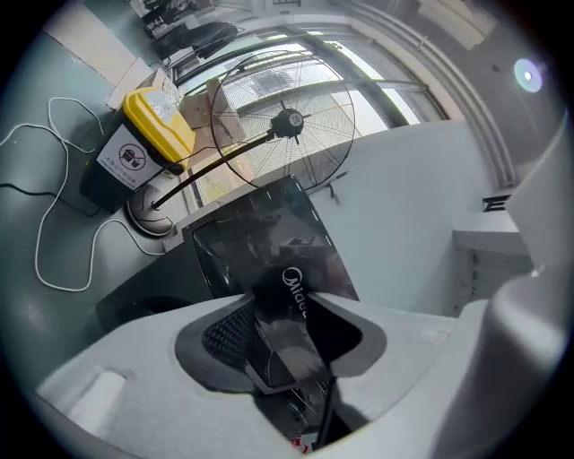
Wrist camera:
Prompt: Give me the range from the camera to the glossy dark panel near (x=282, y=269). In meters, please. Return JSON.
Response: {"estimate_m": 0.104}

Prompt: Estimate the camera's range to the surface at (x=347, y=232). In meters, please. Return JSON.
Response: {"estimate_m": 0.906}

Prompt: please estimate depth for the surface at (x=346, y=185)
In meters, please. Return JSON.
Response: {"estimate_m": 0.904}

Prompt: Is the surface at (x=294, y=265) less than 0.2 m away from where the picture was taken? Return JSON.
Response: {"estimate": true}

